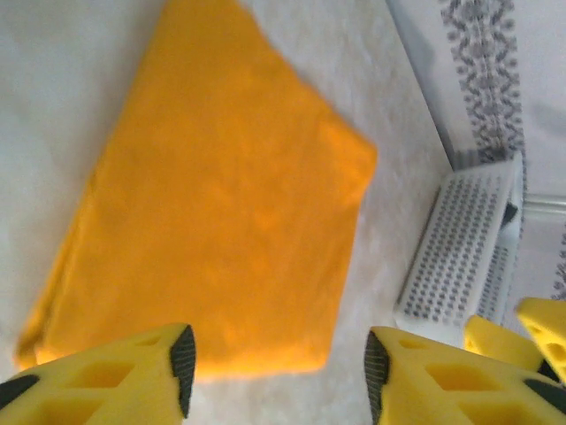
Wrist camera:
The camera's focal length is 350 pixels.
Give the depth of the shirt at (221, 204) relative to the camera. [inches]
Roughly 8.0 in.
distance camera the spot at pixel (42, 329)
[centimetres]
Roughly 15.6 cm.
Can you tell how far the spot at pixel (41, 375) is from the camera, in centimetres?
Roughly 6.5 cm.
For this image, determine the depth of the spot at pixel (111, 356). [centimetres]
Roughly 7.3 cm.
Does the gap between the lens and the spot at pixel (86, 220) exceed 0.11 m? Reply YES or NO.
YES.
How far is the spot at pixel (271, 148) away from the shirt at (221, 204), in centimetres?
Roughly 5.2 cm.
